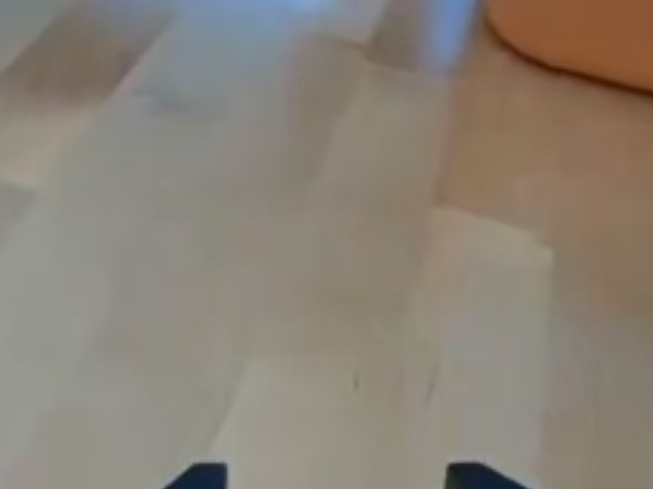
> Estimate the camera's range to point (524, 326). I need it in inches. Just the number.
12.9
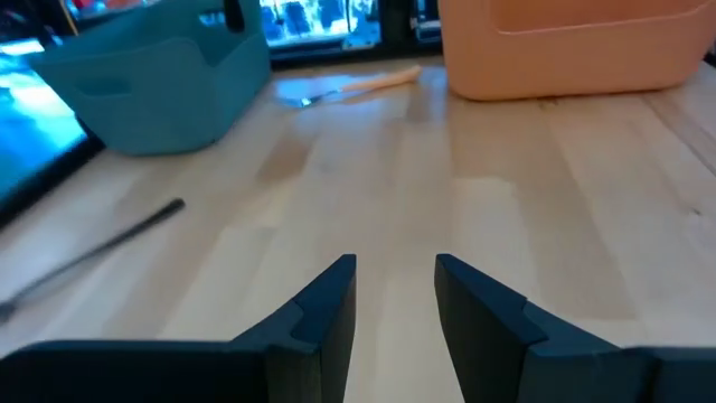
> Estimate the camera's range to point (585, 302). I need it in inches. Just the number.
8.0
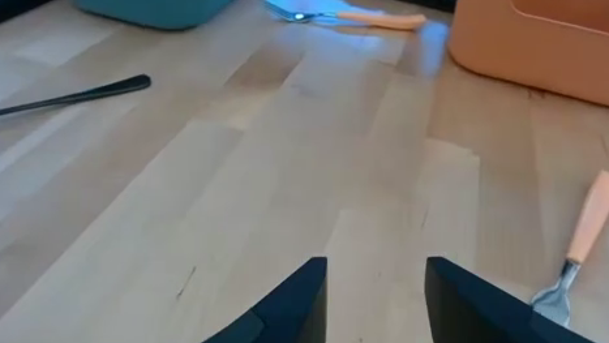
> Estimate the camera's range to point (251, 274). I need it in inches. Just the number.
9.7
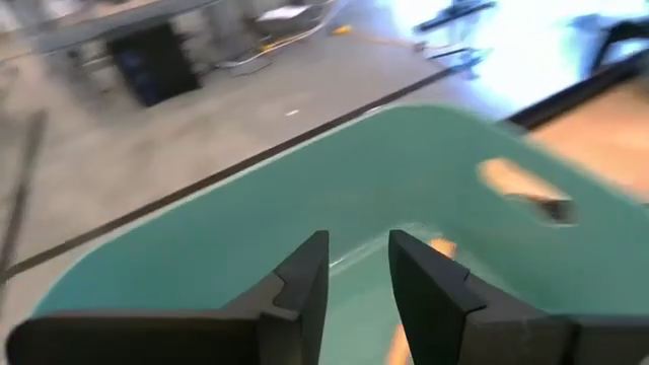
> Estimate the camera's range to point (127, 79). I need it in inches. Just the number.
91.4
